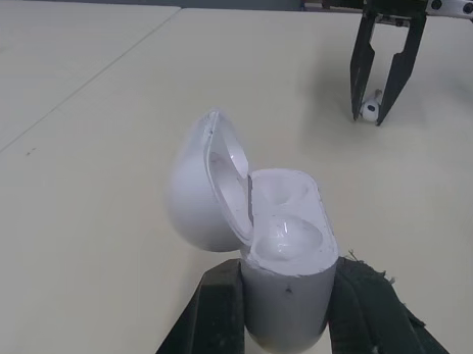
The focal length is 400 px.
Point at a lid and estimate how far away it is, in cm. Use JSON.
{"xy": [209, 210], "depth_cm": 8.6}
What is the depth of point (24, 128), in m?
0.323
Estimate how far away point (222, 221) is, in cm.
8.6
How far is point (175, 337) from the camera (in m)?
0.069
